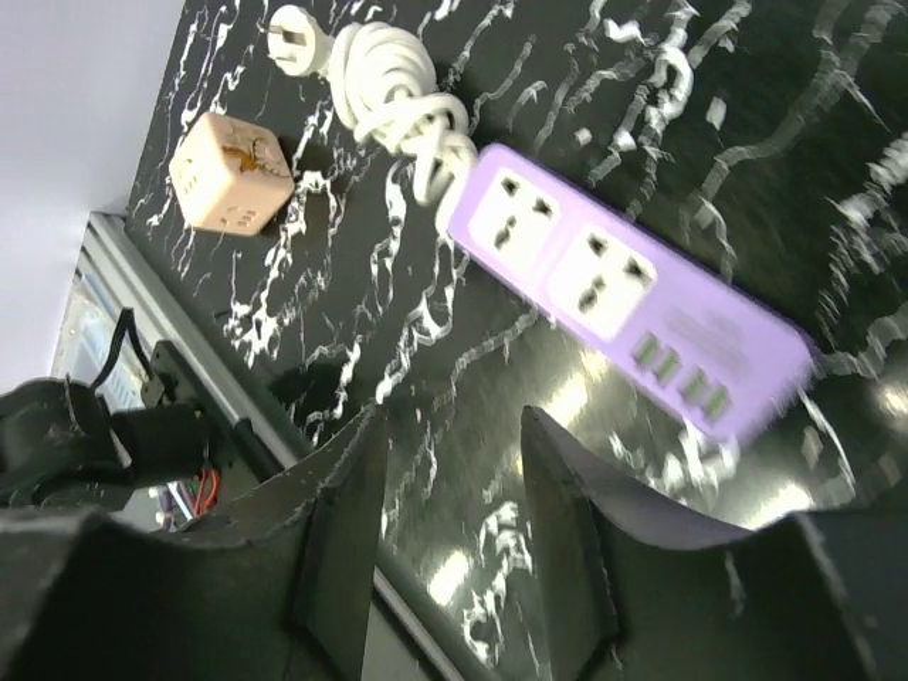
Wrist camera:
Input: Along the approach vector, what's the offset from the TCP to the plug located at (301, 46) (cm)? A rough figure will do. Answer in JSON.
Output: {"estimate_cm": 25}
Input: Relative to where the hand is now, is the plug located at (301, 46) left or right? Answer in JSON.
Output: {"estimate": "left"}
